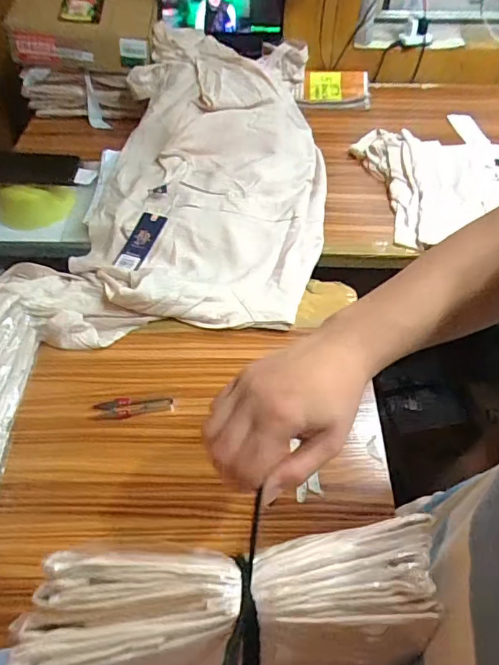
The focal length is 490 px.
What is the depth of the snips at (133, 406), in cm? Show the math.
Endpoints: (92, 408), (173, 407)
Physical size ~ 10.3 cm
Size in pixels = sqrt((173 - 92)**2 + (408 - 407)**2) = 81 px
Distance from the camera = focal length * physical size / size in pixels = 490 * 10.3 / 81 = 62.3 cm
